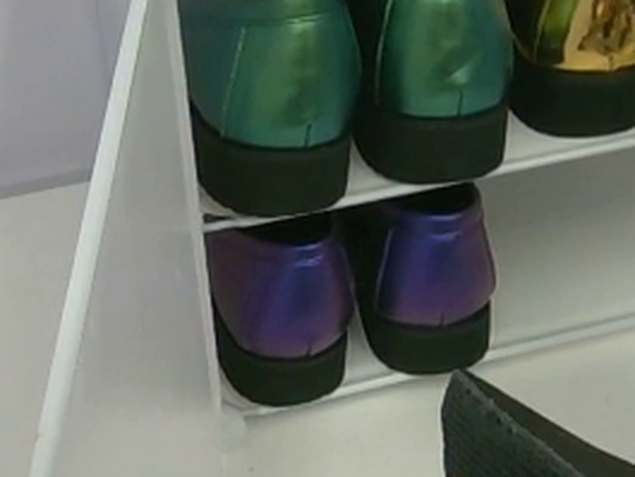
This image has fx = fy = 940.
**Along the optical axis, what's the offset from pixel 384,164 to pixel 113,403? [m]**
-0.261m

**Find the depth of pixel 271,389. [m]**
0.536m

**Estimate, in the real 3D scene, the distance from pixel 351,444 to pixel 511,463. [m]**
0.442m

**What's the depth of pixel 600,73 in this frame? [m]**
0.503m

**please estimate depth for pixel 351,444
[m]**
0.551m

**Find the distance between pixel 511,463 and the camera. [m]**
0.119m

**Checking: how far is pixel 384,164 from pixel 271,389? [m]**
0.147m

